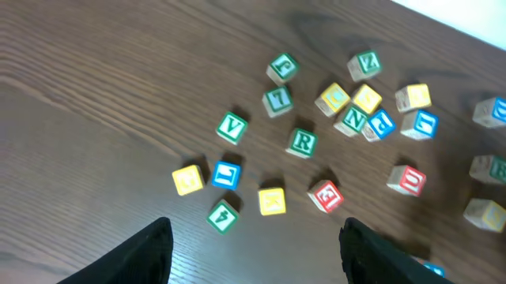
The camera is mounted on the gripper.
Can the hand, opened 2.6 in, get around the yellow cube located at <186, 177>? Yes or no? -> Yes
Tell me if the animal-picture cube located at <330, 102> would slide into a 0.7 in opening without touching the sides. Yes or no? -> No
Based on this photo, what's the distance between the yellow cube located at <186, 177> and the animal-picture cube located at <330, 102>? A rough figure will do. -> 8 in
